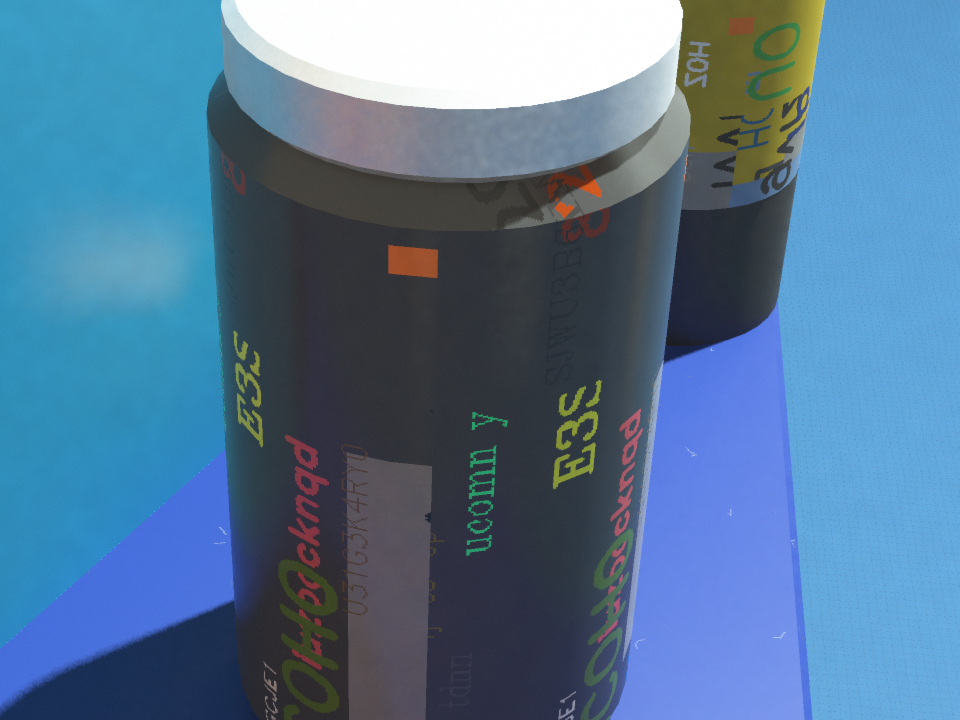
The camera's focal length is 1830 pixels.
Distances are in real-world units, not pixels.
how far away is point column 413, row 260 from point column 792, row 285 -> Looks like 1.702 metres.
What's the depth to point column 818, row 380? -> 1.794 metres from the camera.
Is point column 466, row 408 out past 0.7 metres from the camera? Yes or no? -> No
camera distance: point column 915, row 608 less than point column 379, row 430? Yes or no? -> No
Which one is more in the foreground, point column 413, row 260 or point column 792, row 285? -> Point column 413, row 260, by the look of it.
